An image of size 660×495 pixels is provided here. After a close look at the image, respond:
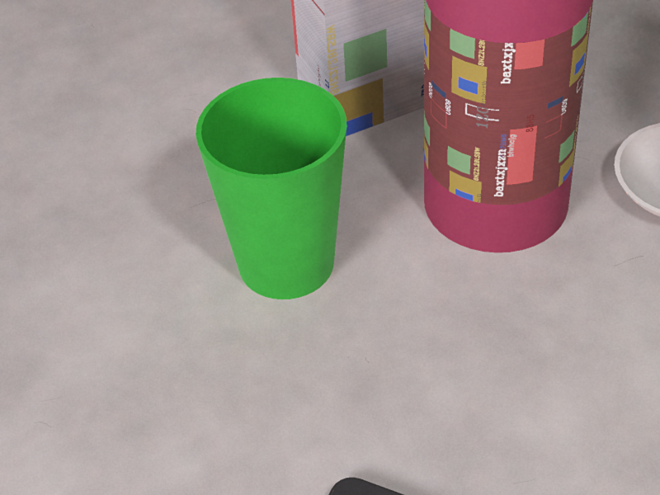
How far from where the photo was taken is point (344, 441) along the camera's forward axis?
683 mm

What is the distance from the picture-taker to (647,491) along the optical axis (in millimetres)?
653

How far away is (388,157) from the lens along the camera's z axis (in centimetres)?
82.9

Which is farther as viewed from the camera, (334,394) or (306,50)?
(306,50)

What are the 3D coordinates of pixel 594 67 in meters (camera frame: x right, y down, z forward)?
(0.178, -0.121, 0.879)

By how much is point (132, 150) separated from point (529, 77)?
0.29 meters

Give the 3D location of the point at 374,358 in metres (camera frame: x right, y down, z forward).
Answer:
(0.024, 0.061, 0.719)

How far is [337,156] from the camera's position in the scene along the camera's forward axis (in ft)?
2.24

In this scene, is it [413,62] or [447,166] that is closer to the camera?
[447,166]

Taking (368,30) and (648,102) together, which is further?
(648,102)

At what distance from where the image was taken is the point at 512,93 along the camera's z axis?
2.228ft

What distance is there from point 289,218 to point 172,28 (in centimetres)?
29.3

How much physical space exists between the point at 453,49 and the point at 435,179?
10.4cm

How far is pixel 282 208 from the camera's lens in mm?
685

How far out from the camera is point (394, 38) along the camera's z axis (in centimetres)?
80.6

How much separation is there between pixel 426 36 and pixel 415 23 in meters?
0.11

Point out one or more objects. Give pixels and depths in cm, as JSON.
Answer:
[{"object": "cup", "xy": [280, 207], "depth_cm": 68.4}]

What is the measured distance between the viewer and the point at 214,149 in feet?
2.35
